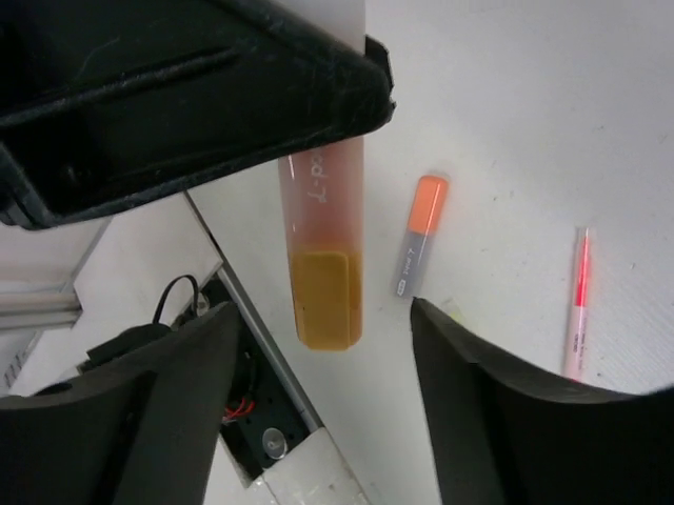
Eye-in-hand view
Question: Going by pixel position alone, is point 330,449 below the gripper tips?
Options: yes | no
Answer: yes

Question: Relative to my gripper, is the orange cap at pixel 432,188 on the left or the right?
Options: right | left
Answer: right

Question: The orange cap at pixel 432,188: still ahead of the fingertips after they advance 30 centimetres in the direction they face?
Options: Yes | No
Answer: No

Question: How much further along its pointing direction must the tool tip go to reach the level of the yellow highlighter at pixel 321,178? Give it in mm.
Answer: 11 millimetres

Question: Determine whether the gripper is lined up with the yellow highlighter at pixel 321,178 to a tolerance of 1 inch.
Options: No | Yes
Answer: No

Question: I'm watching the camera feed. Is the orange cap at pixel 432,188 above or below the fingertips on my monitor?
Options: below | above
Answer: above

